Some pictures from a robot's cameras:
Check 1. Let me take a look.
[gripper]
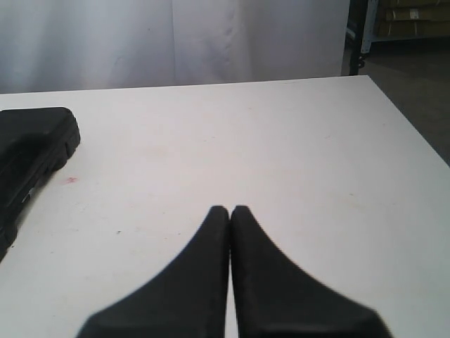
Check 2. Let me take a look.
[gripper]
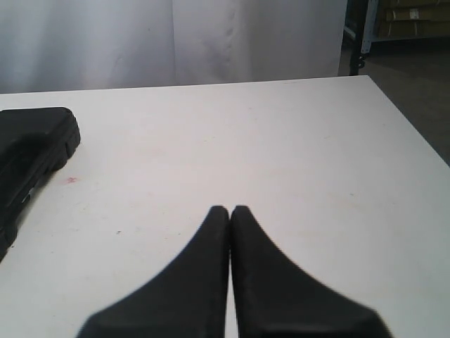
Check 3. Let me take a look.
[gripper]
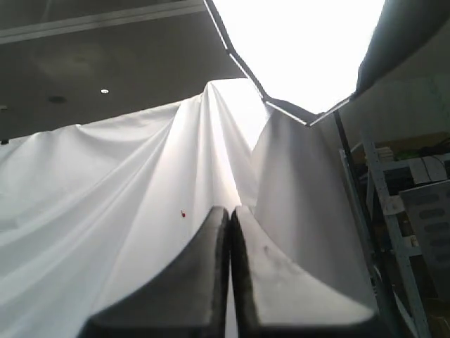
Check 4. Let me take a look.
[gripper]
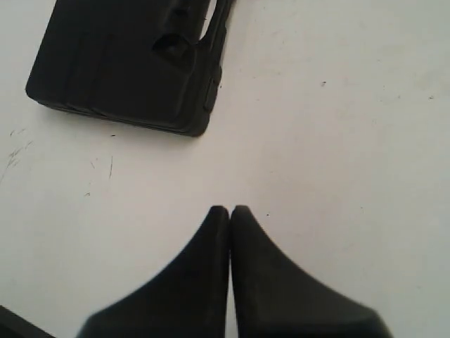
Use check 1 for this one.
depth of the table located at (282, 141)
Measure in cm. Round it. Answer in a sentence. Its depth is about 50 centimeters.
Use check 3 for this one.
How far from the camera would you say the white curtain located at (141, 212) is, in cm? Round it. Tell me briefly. 100 centimeters from the camera.
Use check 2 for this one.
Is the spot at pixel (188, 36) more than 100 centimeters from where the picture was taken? No
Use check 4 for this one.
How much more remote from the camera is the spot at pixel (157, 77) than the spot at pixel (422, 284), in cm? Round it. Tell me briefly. 7 centimeters more distance.
